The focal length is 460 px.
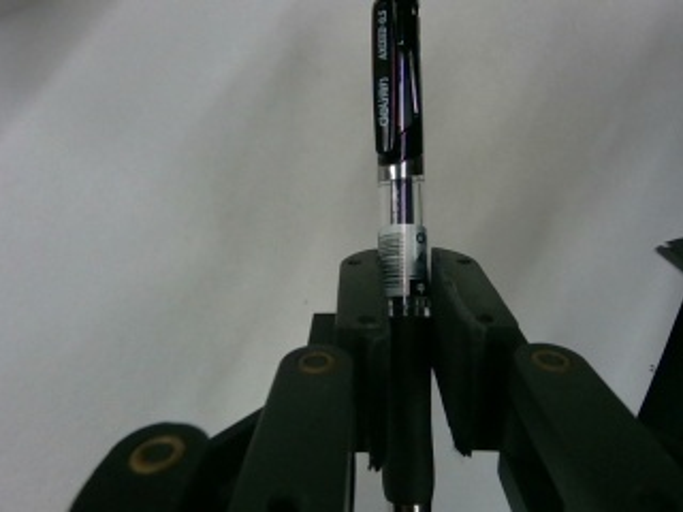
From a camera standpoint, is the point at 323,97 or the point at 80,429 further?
the point at 323,97

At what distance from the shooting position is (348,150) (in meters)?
0.182

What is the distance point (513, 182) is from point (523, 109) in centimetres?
3.4

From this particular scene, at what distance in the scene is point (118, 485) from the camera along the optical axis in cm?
5.1

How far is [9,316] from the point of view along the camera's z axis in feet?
0.516

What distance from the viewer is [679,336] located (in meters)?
0.193

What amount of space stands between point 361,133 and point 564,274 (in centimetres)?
10.2

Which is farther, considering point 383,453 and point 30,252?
point 30,252

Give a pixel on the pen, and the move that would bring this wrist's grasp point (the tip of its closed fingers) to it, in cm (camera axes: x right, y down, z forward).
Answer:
(398, 129), offset (-0.5, -3.3, -1.7)

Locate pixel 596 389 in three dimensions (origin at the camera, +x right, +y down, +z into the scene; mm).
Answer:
(35, 18, 60)

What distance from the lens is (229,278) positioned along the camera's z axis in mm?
169

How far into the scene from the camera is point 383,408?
0.236 feet

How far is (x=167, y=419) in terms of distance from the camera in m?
0.159

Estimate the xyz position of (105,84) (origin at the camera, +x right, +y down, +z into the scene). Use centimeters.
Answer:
(-8.6, -6.3, 17.3)

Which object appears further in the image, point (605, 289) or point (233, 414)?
point (605, 289)

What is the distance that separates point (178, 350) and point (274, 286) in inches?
1.55

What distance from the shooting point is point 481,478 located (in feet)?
0.560

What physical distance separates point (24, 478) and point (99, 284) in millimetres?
65
